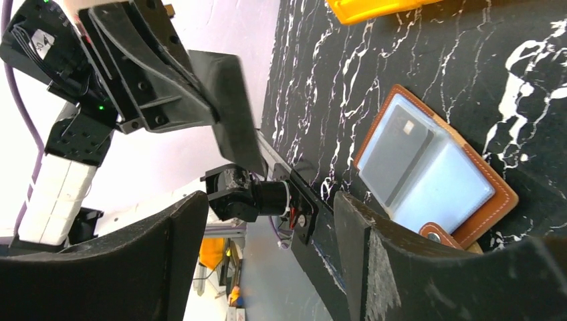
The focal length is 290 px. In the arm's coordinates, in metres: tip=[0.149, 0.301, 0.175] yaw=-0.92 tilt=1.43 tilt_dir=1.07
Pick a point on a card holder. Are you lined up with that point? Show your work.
Card holder: pixel (400, 163)
Going straight down, the gripper lands at: (460, 205)
Offset right in the image ≈ -0.060 m
Offset up in the image ≈ 0.046 m
Image right, in the arm's axes = (cos(yaw), sin(yaw)) = (cos(-0.92), sin(-0.92)) = (0.606, -0.796)
Image up, in the arm's axes = (-sin(yaw), cos(yaw)) = (0.796, 0.606)
Move = offset right × image right + offset up × image up = -0.060 × (0.606, -0.796) + 0.046 × (0.796, 0.606) = (0.000, 0.076) m
Goal = tip + move = (0.149, 0.301) + (0.000, 0.076) = (0.149, 0.377) m
Distance to move = √(0.000² + 0.076²) = 0.076 m
Lined up (within 0.02 m)? 0.076 ≥ 0.02, so no
